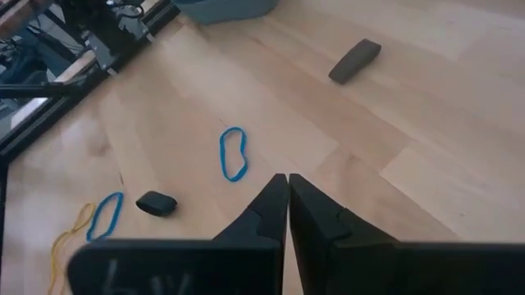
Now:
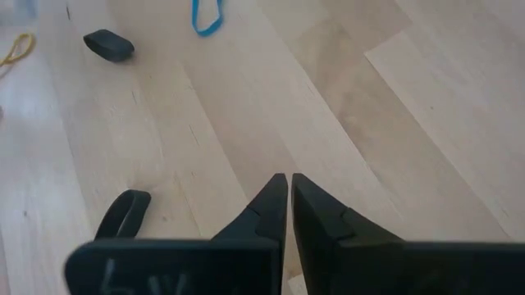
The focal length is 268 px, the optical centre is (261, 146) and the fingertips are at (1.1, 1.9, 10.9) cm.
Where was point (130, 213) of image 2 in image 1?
out of view
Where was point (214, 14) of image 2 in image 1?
[240, 162]
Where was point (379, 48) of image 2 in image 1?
[390, 165]
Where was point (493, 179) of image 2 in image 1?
out of view
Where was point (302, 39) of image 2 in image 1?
[320, 169]
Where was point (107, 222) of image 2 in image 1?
out of view
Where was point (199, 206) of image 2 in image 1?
out of view
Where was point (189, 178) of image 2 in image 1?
out of view
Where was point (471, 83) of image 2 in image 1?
[491, 185]
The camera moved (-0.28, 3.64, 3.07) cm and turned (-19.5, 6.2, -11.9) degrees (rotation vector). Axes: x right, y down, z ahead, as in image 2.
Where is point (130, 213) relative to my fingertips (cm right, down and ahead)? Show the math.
Match in image 1: out of view, so can't triangulate
Depth ≈ 21.4 cm
Right of the camera = (x - centre x) · depth / focal length = (130 - 261) · 21.4 / 268 = -10.5 cm
Down from the camera = (y - centre y) · depth / focal length = (213 - 146) · 21.4 / 268 = 5.3 cm
From the fingertips = (right, down, depth) - fingertips = (-10.5, 5.3, 21.4) - (1.1, 1.9, 10.9) = (-11.6, 3.4, 10.5) cm
Would closing now pinch that exact spot? no
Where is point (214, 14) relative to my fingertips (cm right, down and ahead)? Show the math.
Match in image 1: (240, 162)
Lens distortion: small
Corrected for the turn = (240, 162) rotated by (19.5, -6.2, 11.9) degrees = (216, 61)
Parallax in y = 61 - 14 = 47 px
Pixels from centre = 61 - 146 = -85 px
Depth = (focal length · move down - pixels from centre · move ahead) / parallax = (268 · 3.64 - (-85) · 3.07) / 47 = (975.52 - (-260.95)) / 47 = 1236.47 / 47 = 26.3 cm
Right of the camera ≈ -4.6 cm
Down from the camera ≈ -13.2 cm
From the fingertips = (right, down, depth) - fingertips = (-4.6, -13.2, 26.3) - (1.1, 1.9, 10.9) = (-5.7, -15.1, 15.4) cm
Would closing now pinch that exact spot? no
